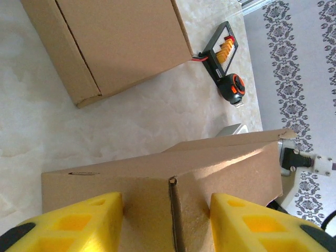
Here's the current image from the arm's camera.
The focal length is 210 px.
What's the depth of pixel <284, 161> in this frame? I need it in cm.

22.1

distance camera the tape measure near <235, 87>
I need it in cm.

40.6

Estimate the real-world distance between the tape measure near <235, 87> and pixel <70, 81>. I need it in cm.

31.6

